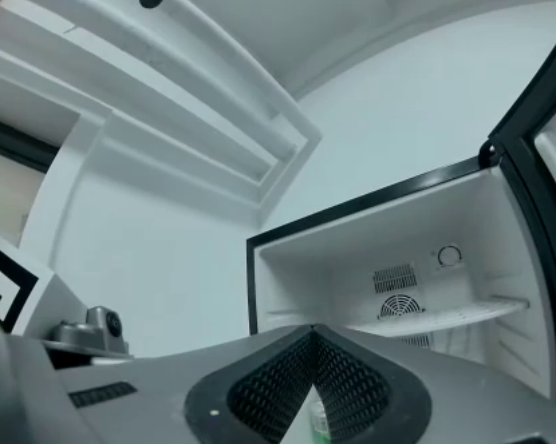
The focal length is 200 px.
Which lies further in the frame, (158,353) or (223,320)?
(223,320)

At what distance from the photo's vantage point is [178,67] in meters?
0.693

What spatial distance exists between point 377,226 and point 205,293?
2.951 feet

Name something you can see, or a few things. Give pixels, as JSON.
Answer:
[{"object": "shelf", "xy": [438, 318]}]

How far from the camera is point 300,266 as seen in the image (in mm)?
437

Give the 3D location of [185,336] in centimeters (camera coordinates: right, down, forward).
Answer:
(-41.2, 48.5, 78.6)

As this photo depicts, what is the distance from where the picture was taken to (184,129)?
1.060 m

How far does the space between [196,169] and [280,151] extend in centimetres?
52.5

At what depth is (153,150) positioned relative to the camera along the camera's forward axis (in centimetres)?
92.6

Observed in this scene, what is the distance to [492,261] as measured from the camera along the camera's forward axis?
0.208 m

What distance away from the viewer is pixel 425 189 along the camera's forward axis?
0.205 meters

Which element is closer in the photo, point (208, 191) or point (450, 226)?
point (450, 226)

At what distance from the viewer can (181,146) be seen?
1075mm

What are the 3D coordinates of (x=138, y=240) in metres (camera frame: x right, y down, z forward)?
(-0.582, 0.071, 0.782)

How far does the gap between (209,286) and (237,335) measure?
292mm

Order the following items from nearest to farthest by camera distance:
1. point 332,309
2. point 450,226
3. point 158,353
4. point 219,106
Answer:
point 450,226, point 332,309, point 158,353, point 219,106

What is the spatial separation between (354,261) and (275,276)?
0.196 meters

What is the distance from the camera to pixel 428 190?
0.203 metres
